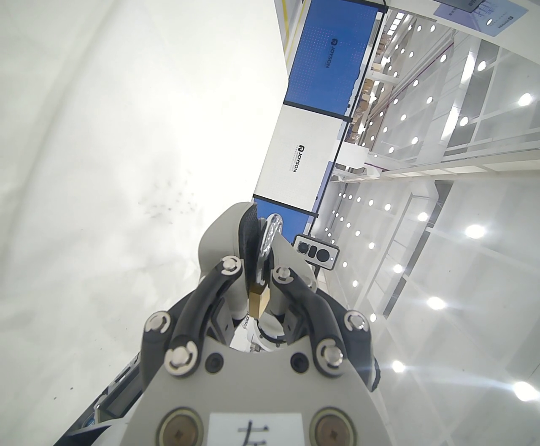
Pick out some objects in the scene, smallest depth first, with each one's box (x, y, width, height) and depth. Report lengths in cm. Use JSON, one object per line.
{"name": "blue partition panel", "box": [285, 0, 94, 115], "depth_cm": 232.2}
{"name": "ceiling light", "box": [465, 224, 21, 15], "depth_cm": 530.7}
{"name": "ceiling light", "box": [427, 296, 19, 14], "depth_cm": 589.4}
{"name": "ceiling light", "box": [392, 360, 13, 13], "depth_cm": 644.0}

